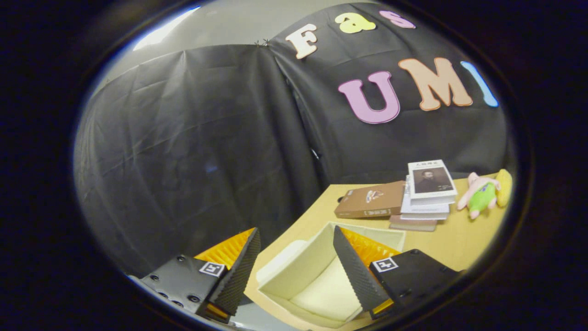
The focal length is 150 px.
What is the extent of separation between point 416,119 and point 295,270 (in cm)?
86.5

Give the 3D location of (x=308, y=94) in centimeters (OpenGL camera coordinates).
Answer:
(6.9, 58.8, -88.5)

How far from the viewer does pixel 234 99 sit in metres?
0.674

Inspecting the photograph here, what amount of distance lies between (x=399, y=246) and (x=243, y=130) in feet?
2.612

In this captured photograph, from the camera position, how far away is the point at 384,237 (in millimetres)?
254

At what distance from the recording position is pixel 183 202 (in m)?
0.491

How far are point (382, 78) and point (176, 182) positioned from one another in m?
1.129

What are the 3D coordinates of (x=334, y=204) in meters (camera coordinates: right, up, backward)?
(0.174, -0.178, -0.681)

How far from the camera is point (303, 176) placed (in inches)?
36.19

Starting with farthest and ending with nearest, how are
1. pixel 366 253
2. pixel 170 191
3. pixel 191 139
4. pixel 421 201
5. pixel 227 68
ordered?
1. pixel 227 68
2. pixel 191 139
3. pixel 170 191
4. pixel 421 201
5. pixel 366 253

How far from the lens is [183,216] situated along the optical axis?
1.572ft

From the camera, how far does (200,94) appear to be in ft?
1.799

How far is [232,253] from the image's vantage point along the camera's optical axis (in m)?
0.088

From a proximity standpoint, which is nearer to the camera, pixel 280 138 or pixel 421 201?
pixel 421 201

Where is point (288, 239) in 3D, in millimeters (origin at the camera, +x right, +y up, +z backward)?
(-39, -320, -563)

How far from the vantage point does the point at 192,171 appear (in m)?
0.533

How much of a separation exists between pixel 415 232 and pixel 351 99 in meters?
0.814

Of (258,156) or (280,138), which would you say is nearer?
(258,156)

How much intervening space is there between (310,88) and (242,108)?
48.7cm

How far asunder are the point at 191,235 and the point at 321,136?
0.960 m

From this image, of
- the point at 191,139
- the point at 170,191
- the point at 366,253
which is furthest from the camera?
the point at 191,139

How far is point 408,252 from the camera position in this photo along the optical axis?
66 mm

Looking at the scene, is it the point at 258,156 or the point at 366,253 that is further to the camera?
the point at 258,156
